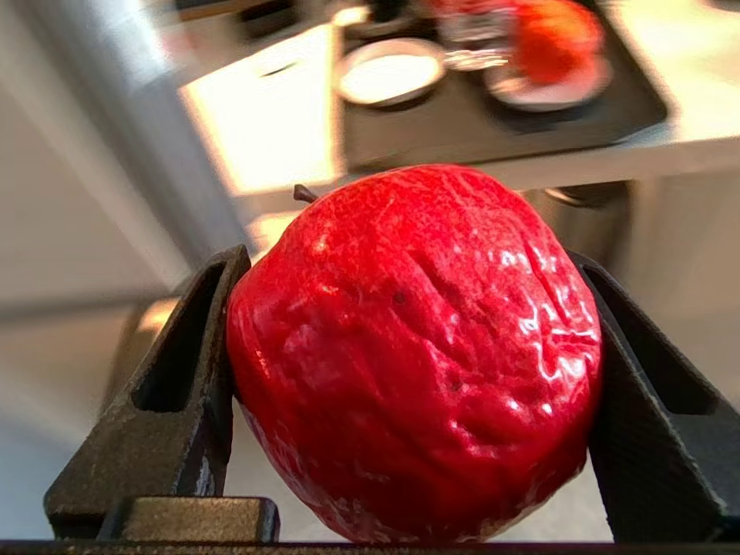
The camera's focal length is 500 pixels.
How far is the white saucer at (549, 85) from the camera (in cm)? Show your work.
True size ≈ 11.7 cm
Opposite edges: (489, 90), (609, 81)
Size in pixels = sqrt((609 - 489)^2 + (90 - 81)^2) = 120 px
Depth = focal length * true size / size in pixels = 500 * 11.7 / 120 = 48.8 cm
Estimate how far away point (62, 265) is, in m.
0.430
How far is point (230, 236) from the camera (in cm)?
43.9
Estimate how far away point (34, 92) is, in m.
0.291
